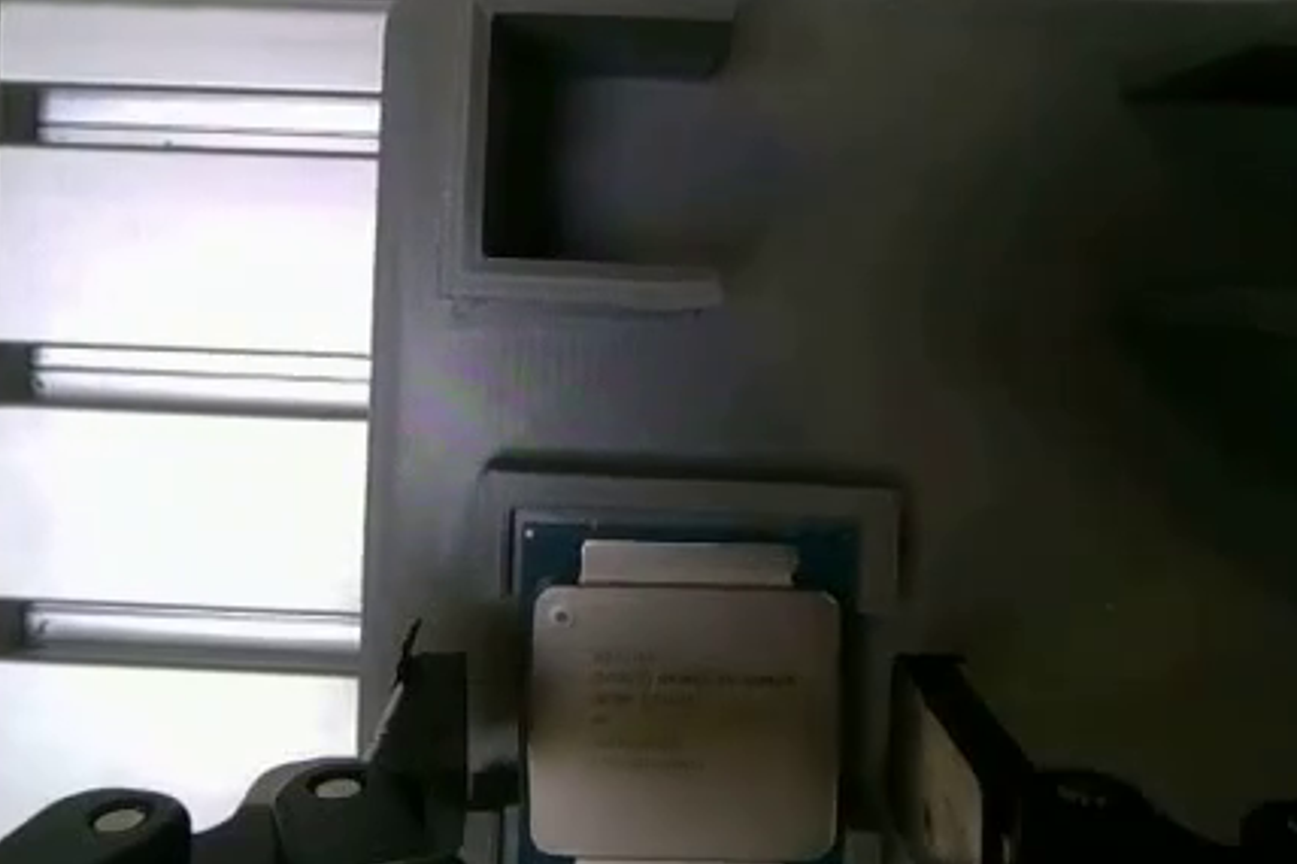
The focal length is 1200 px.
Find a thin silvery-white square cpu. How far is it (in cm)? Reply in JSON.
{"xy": [683, 723], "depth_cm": 16.1}
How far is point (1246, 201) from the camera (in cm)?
17.2
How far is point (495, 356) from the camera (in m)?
0.17
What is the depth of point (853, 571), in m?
0.16
